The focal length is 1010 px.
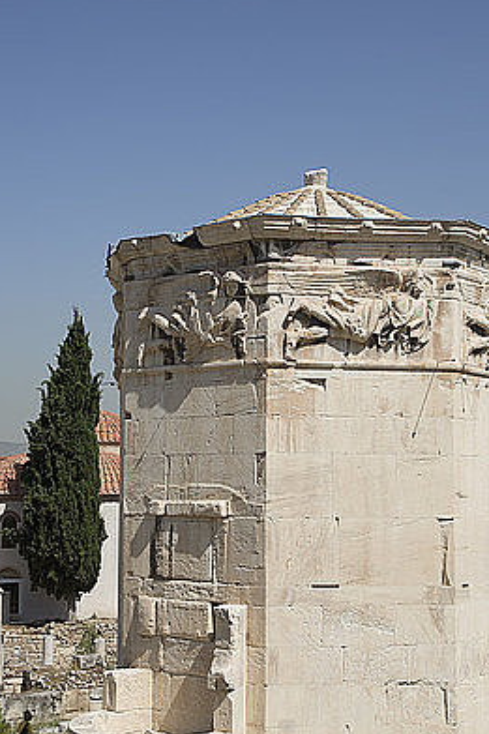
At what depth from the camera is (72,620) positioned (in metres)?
31.5

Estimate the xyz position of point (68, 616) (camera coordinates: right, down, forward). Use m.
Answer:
(-5.59, 7.93, 31.90)

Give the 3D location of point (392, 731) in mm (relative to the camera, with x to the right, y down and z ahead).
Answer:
(1219, 3001, 8300)

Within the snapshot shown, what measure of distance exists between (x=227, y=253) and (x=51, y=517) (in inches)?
920

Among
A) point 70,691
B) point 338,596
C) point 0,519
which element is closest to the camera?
point 338,596

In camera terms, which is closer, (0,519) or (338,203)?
(338,203)

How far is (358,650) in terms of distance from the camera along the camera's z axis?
8.33 metres

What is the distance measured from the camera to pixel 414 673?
8333mm

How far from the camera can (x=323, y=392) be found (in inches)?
334

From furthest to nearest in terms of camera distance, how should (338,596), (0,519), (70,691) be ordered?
(0,519), (70,691), (338,596)

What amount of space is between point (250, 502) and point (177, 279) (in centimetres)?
216

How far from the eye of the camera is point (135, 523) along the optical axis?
30.7 ft

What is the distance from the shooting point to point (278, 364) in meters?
8.45

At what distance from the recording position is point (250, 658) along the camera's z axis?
8.32m

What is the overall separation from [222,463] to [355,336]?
5.20ft

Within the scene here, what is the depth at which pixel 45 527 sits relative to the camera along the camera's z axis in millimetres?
30765

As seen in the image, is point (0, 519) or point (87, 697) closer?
point (87, 697)

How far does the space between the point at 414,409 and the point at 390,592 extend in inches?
60.8

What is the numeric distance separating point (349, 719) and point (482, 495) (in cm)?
222

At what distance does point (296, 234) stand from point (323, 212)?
1070 mm

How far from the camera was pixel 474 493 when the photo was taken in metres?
8.71

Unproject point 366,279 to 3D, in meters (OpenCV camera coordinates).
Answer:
(1.04, -0.74, 8.59)

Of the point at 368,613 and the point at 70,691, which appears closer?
the point at 368,613
